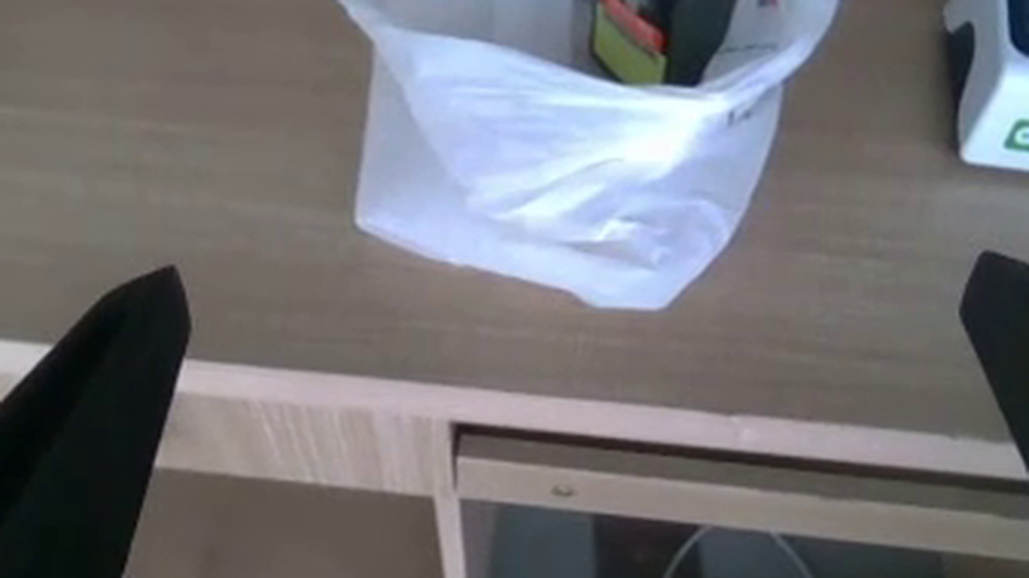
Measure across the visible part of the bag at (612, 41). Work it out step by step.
Real span: about 16.2 cm
Edges: (372, 41), (817, 41)
Span in the image = 817 - 372 = 445 px
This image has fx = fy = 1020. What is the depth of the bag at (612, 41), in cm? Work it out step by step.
Distance = focal length * real span / span in the image = 1020 * 16.2 / 445 = 37.1 cm
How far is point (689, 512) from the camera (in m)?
0.496
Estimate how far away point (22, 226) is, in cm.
44.1
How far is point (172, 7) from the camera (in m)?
0.521
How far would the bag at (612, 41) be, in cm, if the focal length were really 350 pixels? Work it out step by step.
Distance = focal length * real span / span in the image = 350 * 16.2 / 445 = 12.7 cm
